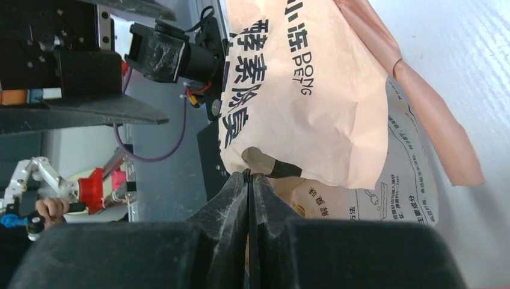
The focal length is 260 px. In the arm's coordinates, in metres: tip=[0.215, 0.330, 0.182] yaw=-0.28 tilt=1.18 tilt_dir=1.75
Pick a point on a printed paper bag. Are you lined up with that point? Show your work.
Printed paper bag: pixel (303, 120)
Where the gripper would land if lowered vertically: (373, 174)
Offset right in the picture: about 0.033 m, ignoring height (the point only appears left of the landing spot because of the viewpoint)
Offset up in the picture: about 0.028 m
Picture right, in the arm's axes = (cos(yaw), sin(yaw)) = (cos(-0.28), sin(-0.28)) = (0.961, -0.276)
Picture up, in the arm's axes = (-sin(yaw), cos(yaw)) = (0.276, 0.961)
Move = offset right * picture right + offset up * picture up = 0.033 * (0.961, -0.276) + 0.028 * (0.276, 0.961) = (0.039, 0.018) m
Goal = tip + move = (0.215, 0.330) + (0.039, 0.018) = (0.254, 0.348) m
Length of the move = sqrt(0.039^2 + 0.018^2) = 0.043 m
Lined up (within 0.02 m)? 0.043 >= 0.02, so no
